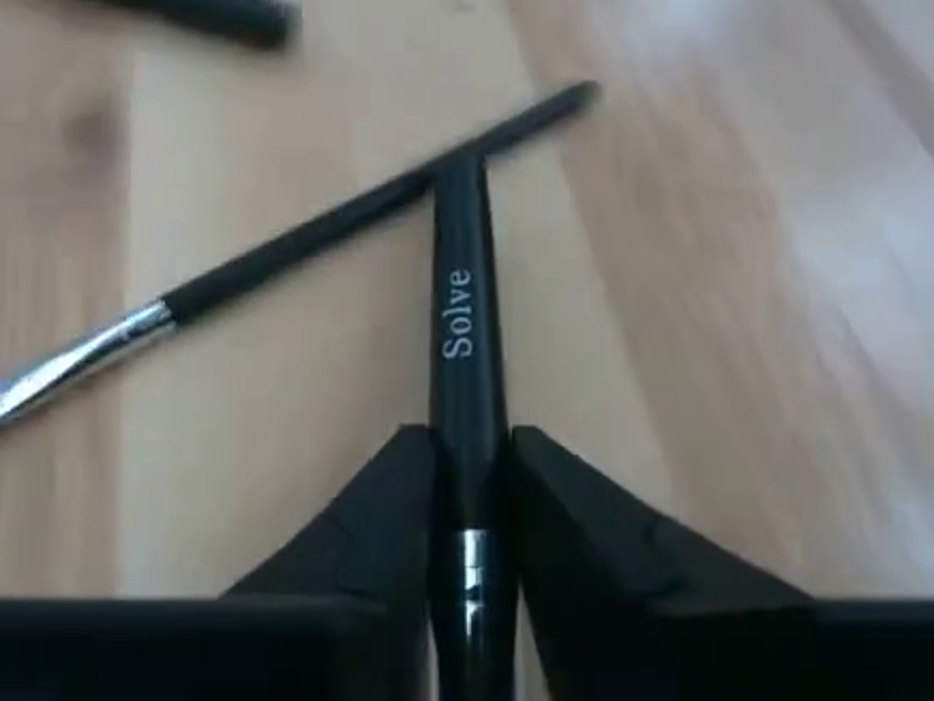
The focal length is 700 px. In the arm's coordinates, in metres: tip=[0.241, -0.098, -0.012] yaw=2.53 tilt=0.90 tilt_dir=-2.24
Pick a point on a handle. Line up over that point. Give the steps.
Handle: pixel (459, 346)
Going straight down, the gripper lands at: (473, 462)
Offset right in the picture ≈ -0.003 m
Offset up in the picture ≈ 0.014 m
Picture right, in the arm's axes = (cos(yaw), sin(yaw)) = (cos(2.53), sin(2.53)) = (-0.819, 0.574)
Picture up, in the arm's axes = (-sin(yaw), cos(yaw)) = (-0.574, -0.819)
Move = offset right * picture right + offset up * picture up = -0.003 * (-0.819, 0.574) + 0.014 * (-0.574, -0.819) = (-0.006, -0.013) m
Target = tip + move = (0.241, -0.098) + (-0.006, -0.013) = (0.235, -0.111) m
Distance to move = sqrt((-0.006)^2 + (-0.013)^2) = 0.014 m
Lined up to begin with (within 0.02 m)? 0.014 < 0.02, so yes
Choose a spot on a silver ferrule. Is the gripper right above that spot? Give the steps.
Silver ferrule: pixel (101, 350)
Going straight down, the gripper lands at: (473, 462)
Offset right in the picture ≈ -0.061 m
Offset up in the picture ≈ 0.018 m
Picture right, in the arm's axes = (cos(yaw), sin(yaw)) = (cos(2.53), sin(2.53)) = (-0.819, 0.574)
Picture up, in the arm's axes = (-sin(yaw), cos(yaw)) = (-0.574, -0.819)
Move = offset right * picture right + offset up * picture up = -0.061 * (-0.819, 0.574) + 0.018 * (-0.574, -0.819) = (0.040, -0.050) m
Target = tip + move = (0.241, -0.098) + (0.040, -0.050) = (0.281, -0.148) m
Distance to move = sqrt(0.040^2 + (-0.050)^2) = 0.064 m
Lined up (within 0.02 m)? 0.064 >= 0.02, so no
